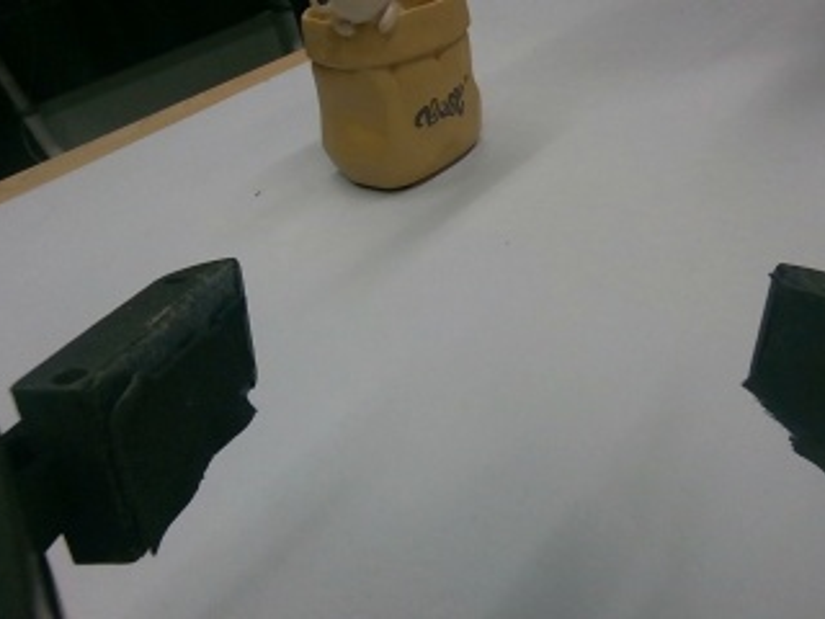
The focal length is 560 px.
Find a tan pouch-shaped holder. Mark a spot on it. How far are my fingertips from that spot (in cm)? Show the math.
Where the fingertips would meet: at (514, 319), depth ~ 11.2 cm
Tan pouch-shaped holder: at (398, 91), depth ~ 24.8 cm
Ahead = object depth - fingertip depth = 24.8 - 11.2 = 13.6 cm
Right of the fingertips ~ -3.9 cm
Down from the fingertips ~ -9.9 cm
Straight-line distance = sqrt(ahead**2 + right**2 + down**2) = sqrt(13.6**2 + (-3.9)**2 + (-9.9)**2) = 17.3 cm
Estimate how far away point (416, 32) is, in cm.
24.0
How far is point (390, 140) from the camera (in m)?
0.259
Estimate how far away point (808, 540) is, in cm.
13.5
